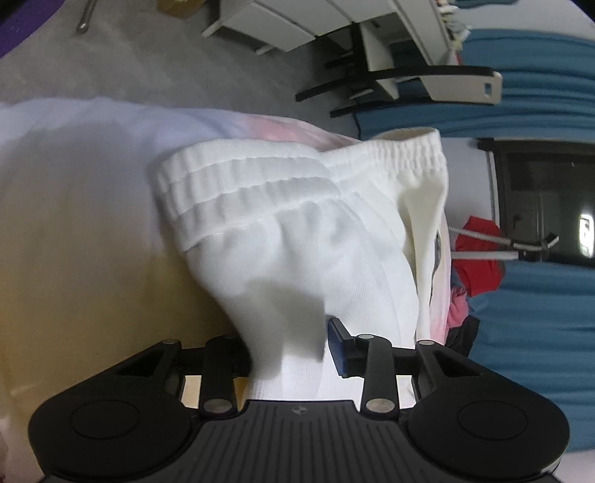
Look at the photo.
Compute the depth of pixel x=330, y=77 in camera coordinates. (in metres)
1.498 metres.
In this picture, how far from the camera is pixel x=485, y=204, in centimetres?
153.7 centimetres.
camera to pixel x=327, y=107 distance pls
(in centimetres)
147.6 centimetres.
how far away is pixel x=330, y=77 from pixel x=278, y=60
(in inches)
20.2 inches.
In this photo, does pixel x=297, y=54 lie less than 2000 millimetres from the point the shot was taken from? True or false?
True.
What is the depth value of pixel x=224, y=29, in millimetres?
846 millimetres.
